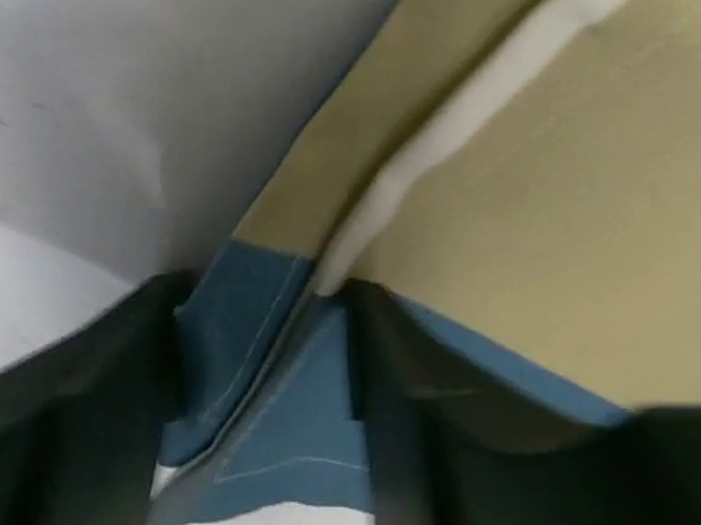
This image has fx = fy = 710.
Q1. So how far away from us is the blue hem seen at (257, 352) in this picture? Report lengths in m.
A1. Roughly 0.149m

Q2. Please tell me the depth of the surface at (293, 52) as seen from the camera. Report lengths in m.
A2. Roughly 0.112m

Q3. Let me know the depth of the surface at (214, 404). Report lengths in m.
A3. Roughly 0.155m

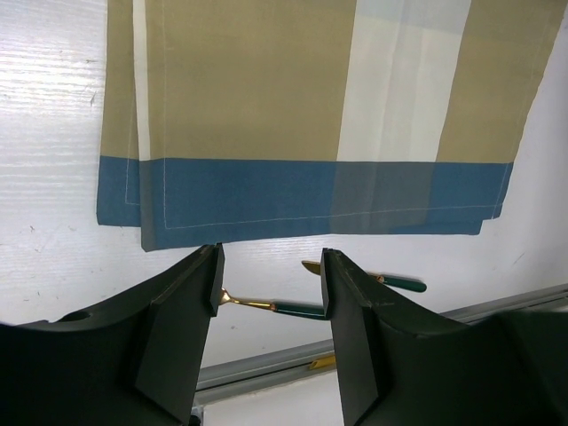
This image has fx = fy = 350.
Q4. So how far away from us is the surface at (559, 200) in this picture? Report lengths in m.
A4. Roughly 0.541m

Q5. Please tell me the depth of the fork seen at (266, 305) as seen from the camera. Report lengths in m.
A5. Roughly 0.378m

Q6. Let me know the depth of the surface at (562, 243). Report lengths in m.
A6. Roughly 0.585m

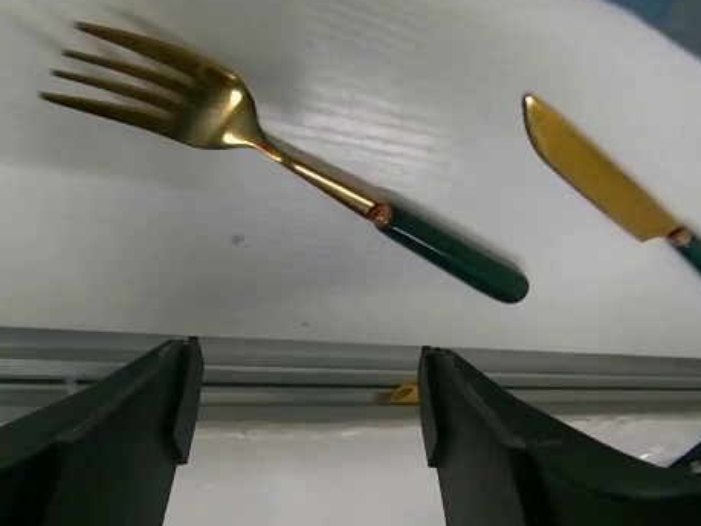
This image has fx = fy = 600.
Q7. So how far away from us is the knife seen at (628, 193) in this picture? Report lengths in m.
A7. Roughly 0.234m

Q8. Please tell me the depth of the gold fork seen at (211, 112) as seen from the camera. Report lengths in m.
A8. Roughly 0.160m

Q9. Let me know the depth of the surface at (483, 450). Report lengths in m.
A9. Roughly 0.094m

